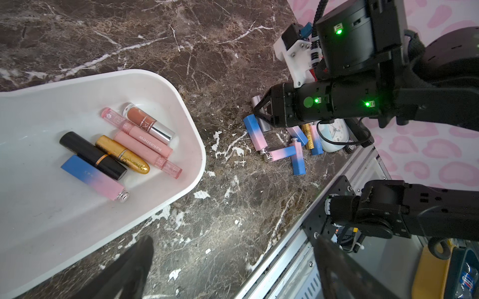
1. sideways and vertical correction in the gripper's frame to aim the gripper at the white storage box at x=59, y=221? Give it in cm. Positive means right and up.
[-21.1, -7.7]
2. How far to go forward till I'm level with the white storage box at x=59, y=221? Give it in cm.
8.0
